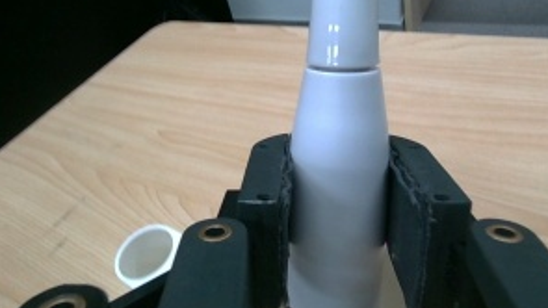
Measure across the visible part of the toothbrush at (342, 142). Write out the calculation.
Real size ≈ 2.2 cm
Edges: (290, 141), (389, 144)
Apparent size = √((389 - 290)² + (144 - 141)²) = 99 px
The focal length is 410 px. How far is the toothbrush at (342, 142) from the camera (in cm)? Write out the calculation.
Depth = focal length · real size / apparent size = 410 · 2.2 / 99 = 9.1 cm
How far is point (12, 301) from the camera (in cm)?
25.6
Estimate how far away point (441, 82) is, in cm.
32.0
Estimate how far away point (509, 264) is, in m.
0.061
